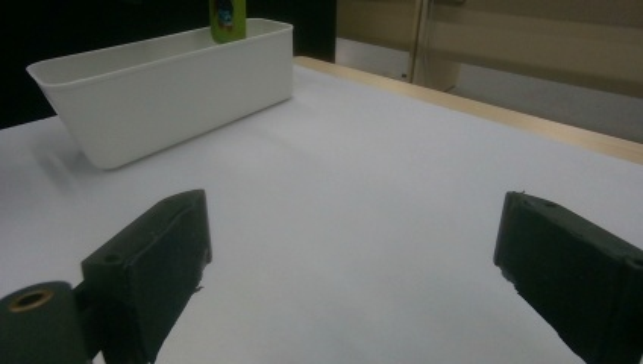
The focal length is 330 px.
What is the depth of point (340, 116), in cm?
42.4
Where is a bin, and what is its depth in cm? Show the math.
Location: (163, 94)
Opposite edges: (61, 120), (291, 38)
Apparent size = √((291 − 61)² + (120 − 38)²) = 244 px
Actual size ≈ 26.0 cm
Depth = focal length × actual size / apparent size = 330 × 26.0 / 244 = 35.2 cm
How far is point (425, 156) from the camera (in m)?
0.34
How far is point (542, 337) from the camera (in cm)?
18.8
